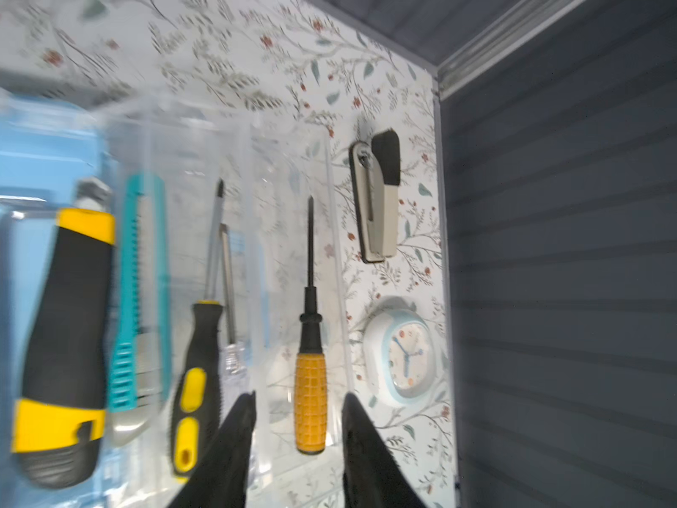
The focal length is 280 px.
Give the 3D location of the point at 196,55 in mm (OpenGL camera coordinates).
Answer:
(-156, 204, -288)

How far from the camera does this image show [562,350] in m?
0.41

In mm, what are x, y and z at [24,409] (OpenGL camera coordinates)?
(-162, -76, -127)

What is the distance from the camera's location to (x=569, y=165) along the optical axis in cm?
42.3

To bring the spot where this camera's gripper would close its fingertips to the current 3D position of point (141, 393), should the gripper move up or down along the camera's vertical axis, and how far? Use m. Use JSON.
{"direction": "down", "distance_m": 0.031}

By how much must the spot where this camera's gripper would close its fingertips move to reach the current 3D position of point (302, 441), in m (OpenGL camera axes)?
(-0.009, -0.060, -0.083)

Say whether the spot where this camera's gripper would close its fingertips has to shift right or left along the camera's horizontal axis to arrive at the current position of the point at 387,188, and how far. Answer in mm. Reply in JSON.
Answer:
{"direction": "right", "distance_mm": 71}

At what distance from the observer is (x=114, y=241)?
0.16 meters

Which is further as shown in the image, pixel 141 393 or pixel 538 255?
pixel 538 255

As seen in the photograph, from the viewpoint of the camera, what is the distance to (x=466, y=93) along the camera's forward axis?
0.56 metres

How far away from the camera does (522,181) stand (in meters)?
0.47

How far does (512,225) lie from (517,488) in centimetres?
34.2

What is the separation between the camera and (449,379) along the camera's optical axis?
1.481 ft

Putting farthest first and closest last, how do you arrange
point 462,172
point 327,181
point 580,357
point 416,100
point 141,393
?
1. point 462,172
2. point 416,100
3. point 580,357
4. point 327,181
5. point 141,393

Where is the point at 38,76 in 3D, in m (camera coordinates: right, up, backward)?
(-0.257, 0.143, -0.207)

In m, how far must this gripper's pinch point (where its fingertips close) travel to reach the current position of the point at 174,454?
0.09

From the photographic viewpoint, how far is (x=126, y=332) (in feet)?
0.52

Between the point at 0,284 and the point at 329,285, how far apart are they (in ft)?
0.96

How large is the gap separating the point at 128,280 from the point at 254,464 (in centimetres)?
21.6

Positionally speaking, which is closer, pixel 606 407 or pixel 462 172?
pixel 606 407

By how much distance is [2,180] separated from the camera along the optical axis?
0.607 ft

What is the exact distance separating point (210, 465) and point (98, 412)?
5.53 inches

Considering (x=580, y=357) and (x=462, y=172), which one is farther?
(x=462, y=172)

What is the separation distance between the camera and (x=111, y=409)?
0.492 feet

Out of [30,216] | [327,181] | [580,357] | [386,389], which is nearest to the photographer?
[30,216]

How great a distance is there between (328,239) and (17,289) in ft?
0.95

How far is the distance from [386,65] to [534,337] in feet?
1.42
